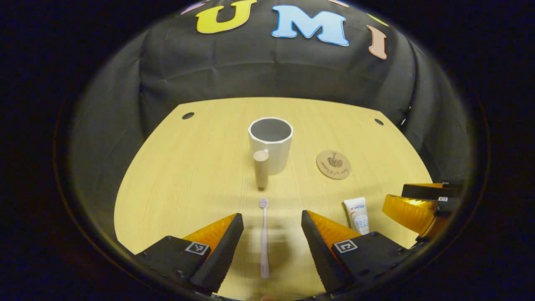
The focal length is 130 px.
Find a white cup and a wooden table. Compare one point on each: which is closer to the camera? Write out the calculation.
White cup: pixel (271, 144), depth ≈ 21.3 cm
Wooden table: pixel (200, 167), depth ≈ 29.4 cm
Depths: 21.3 < 29.4
Closer: white cup
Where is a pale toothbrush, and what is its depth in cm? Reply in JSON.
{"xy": [264, 238], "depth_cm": 18.4}
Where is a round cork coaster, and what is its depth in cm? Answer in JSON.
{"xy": [333, 164], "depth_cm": 30.4}
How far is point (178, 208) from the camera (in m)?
0.212
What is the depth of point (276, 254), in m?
0.162
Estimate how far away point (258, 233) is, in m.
0.192
